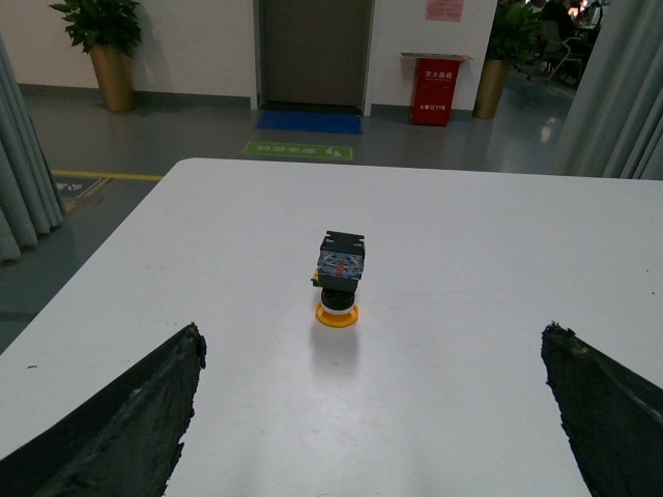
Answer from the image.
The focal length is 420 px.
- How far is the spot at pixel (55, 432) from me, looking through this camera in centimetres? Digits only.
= 6.4
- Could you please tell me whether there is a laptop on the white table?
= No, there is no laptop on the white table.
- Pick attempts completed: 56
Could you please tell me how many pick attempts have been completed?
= 56 pick attempts
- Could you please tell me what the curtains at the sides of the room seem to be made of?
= They seem to be made of fabric.
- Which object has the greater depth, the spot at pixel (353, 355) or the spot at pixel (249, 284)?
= spot at pixel (249, 284)
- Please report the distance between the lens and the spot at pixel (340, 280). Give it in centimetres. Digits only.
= 32.2
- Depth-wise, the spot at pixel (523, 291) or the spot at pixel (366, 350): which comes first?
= spot at pixel (366, 350)
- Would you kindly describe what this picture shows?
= A small object with a dark, patterned top and an orange base stands on a white table between two dark gripper fingers, with a door, potted plants, curtains and a red box in the background.
